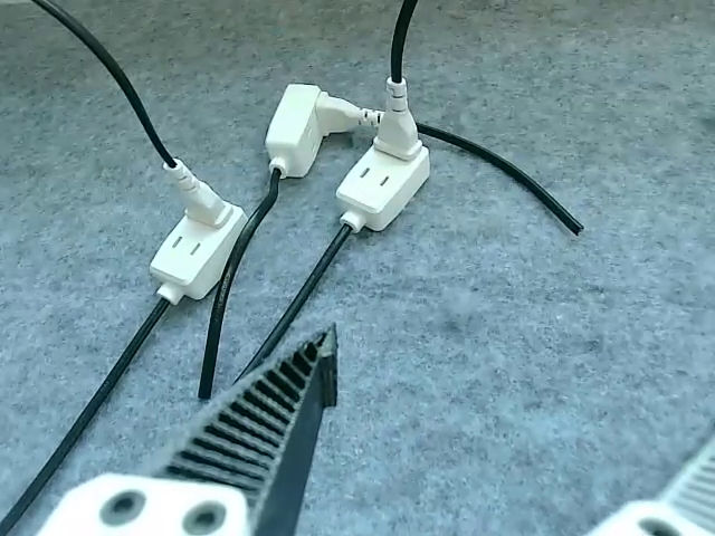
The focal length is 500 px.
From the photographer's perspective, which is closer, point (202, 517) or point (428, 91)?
point (202, 517)

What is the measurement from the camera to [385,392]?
208 millimetres

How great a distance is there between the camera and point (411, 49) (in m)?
0.33

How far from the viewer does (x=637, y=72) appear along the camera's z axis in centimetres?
28.9

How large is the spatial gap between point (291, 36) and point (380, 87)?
0.09 meters

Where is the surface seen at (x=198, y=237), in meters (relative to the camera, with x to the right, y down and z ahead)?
(-0.076, -0.016, 0.243)

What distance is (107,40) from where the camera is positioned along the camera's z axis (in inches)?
14.82

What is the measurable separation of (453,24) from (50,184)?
27.4 centimetres

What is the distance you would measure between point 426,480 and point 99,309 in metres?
0.18

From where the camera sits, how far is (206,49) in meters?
0.36

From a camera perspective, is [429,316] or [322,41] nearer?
[429,316]

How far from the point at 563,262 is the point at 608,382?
5.7 centimetres

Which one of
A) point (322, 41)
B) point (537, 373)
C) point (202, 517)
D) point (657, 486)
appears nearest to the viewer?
point (202, 517)

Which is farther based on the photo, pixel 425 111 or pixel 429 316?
pixel 425 111

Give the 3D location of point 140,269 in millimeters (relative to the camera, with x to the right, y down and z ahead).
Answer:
(-112, 0, 262)

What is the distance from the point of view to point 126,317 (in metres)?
0.25

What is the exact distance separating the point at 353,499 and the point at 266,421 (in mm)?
110

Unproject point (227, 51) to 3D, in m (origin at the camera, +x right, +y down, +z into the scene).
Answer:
(-0.090, -0.151, 0.352)

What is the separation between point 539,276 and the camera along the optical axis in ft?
0.75

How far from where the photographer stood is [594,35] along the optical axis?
311 mm

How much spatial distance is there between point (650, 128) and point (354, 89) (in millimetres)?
167

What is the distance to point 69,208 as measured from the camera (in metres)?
0.29

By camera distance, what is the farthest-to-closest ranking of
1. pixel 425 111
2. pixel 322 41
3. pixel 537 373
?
pixel 322 41 > pixel 425 111 > pixel 537 373
